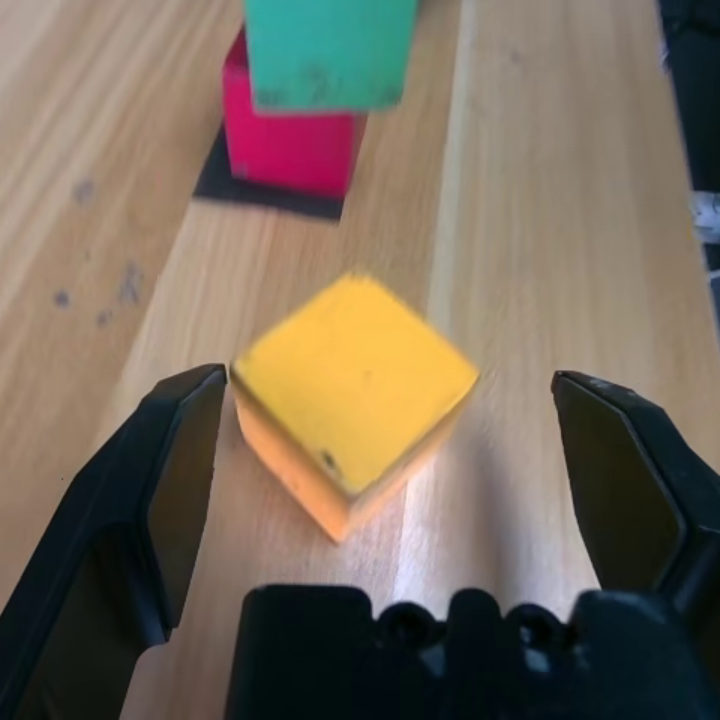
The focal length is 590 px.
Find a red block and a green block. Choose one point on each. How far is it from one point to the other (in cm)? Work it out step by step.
Red block: at (306, 153), depth ~ 18.4 cm
Green block: at (323, 56), depth ~ 14.1 cm
Offset across the image ~ 1.1 cm
Depth offset = 18.4 - 14.1 = 4.3 cm
Total distance = sqrt(offset across the image**2 + depth offset**2) = sqrt(1.1**2 + 4.3**2) = 4.4 cm
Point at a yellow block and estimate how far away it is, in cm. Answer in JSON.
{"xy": [353, 390], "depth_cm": 11.6}
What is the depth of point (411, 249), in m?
0.19
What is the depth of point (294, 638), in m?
0.06
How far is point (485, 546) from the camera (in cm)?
14.1
